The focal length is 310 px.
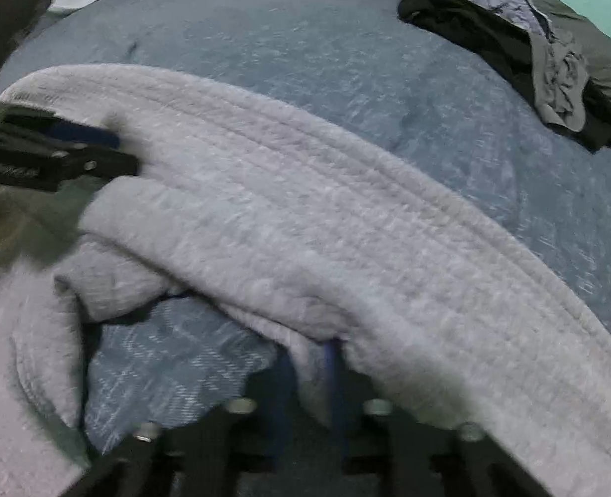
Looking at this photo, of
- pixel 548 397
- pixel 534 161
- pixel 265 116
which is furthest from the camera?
pixel 534 161

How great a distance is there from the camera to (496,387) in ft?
0.391

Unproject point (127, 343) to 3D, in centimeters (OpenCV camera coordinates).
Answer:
(-9.1, 4.7, 13.1)

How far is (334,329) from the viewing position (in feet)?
0.436

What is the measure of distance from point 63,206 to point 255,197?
13.8 cm

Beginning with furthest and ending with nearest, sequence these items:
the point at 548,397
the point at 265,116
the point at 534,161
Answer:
the point at 534,161, the point at 265,116, the point at 548,397

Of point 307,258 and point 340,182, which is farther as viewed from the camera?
point 340,182

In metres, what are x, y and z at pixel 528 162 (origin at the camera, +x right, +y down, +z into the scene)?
(0.208, -0.085, 0.223)

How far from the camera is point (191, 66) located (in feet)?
0.833

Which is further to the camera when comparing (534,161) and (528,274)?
(534,161)

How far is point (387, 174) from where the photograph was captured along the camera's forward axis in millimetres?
171

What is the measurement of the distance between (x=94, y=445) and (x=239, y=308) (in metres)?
0.108

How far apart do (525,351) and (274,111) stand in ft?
0.688

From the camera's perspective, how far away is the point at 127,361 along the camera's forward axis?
127 mm

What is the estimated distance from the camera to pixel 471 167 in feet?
0.675

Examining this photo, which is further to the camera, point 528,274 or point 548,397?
point 528,274

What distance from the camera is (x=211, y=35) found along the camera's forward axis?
300 mm

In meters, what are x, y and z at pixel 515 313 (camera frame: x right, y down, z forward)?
(0.117, 0.034, 0.138)

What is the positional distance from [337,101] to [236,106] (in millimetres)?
87

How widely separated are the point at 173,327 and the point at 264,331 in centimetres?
4.7

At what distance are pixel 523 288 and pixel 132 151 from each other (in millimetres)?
265

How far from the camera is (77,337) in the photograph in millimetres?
120

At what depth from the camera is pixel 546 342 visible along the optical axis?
129 millimetres
